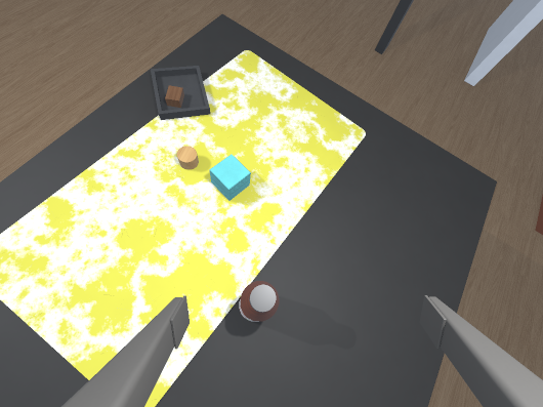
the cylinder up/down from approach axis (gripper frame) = 0.016 metres up
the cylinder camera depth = 0.490 metres
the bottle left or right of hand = left
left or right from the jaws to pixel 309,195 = right
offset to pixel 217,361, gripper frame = 0.108 metres left / 0.258 metres down / 0.213 metres forward
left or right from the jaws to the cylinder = left
